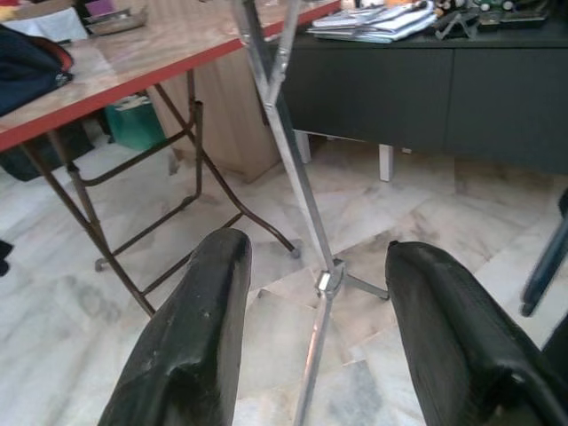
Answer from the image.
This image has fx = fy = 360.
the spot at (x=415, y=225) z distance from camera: 48.0 inches.
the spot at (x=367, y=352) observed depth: 35.6 inches.
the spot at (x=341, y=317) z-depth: 39.1 inches.
